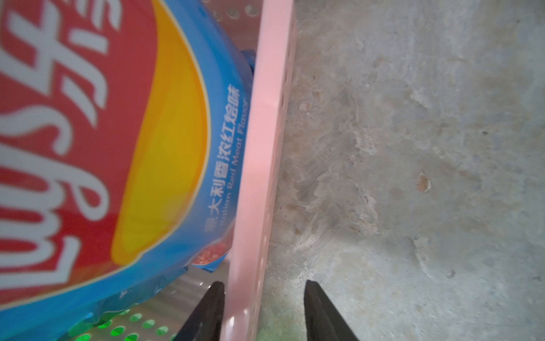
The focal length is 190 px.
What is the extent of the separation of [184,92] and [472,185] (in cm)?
16.4

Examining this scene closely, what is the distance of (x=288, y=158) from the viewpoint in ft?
0.496

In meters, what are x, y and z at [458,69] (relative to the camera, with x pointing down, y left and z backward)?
(-0.064, -0.120, -0.117)

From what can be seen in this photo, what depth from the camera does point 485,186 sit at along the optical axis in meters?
0.113

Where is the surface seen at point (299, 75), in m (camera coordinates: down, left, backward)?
(-0.076, -0.027, -0.148)

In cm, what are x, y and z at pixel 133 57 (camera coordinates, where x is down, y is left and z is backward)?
(-3.1, 3.6, -5.2)

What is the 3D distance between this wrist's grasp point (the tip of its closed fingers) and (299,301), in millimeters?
69

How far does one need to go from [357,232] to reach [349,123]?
7.3 centimetres

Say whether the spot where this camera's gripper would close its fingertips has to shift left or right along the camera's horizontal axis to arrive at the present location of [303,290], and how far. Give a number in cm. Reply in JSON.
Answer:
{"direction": "right", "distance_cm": 2.9}

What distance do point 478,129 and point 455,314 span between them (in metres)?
0.106

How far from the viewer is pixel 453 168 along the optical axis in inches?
4.65

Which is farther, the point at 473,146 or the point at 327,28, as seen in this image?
the point at 327,28

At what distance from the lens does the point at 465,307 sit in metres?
0.116

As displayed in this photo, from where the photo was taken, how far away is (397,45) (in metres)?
0.127

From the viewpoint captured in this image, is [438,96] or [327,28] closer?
[438,96]

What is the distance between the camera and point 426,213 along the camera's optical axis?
0.402ft

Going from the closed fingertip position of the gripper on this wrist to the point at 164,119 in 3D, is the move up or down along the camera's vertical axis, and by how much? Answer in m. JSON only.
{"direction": "up", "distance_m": 0.068}

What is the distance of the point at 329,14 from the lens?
14.1cm

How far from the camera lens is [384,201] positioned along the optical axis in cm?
13.0

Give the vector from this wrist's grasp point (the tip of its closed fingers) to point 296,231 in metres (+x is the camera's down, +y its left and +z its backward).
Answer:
(-0.014, -0.025, -0.054)

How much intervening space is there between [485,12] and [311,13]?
10.3cm

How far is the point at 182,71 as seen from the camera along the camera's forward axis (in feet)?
0.204

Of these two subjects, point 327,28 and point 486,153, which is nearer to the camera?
point 486,153

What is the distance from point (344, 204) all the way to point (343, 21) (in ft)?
0.406

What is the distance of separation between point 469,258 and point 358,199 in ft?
0.226
